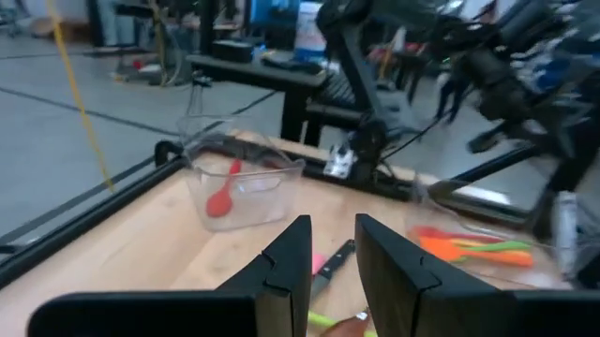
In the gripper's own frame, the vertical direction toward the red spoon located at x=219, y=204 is down.
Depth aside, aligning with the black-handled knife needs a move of 0.037 m right and 0.213 m down.
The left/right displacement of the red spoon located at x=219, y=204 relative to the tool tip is 0.133 m left.
